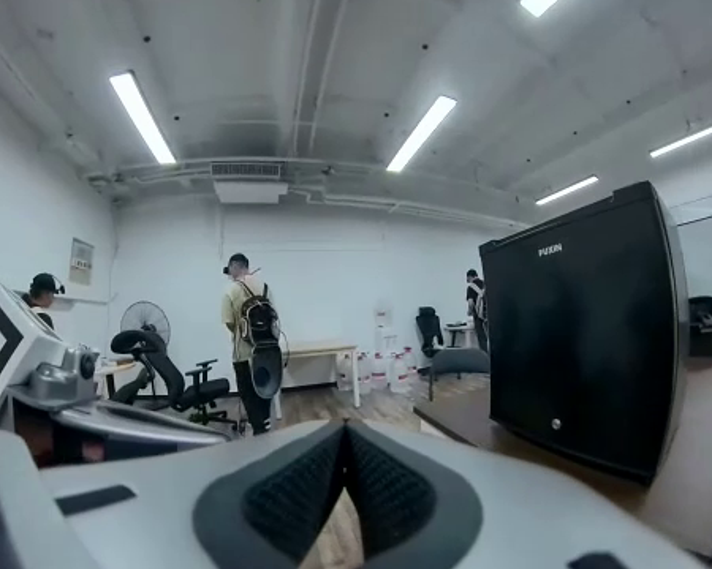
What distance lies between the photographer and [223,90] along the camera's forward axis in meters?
2.051

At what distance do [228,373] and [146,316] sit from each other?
1487mm

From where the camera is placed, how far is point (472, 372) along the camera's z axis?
1.609m

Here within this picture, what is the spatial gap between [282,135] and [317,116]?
569mm

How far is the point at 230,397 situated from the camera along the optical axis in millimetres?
3007

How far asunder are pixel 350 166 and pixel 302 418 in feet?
11.668

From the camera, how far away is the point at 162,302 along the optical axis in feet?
9.822

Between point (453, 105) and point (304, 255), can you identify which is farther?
point (304, 255)

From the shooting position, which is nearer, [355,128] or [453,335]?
[355,128]

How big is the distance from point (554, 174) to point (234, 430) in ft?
23.251

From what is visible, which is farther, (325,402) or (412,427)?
(325,402)

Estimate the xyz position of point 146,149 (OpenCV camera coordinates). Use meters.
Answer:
(-2.794, -1.893, 2.378)

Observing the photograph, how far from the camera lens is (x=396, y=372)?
10.298 feet

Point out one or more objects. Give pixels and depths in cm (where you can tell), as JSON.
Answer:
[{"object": "tiny white brand word", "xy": [556, 248], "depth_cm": 40.8}, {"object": "black fridge", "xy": [579, 348]}]

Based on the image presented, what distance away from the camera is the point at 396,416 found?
2341 millimetres

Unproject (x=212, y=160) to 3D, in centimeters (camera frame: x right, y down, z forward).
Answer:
(-175.0, -156.9, 253.9)

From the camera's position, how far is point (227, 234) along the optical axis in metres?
3.410

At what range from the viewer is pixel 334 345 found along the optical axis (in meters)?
2.806
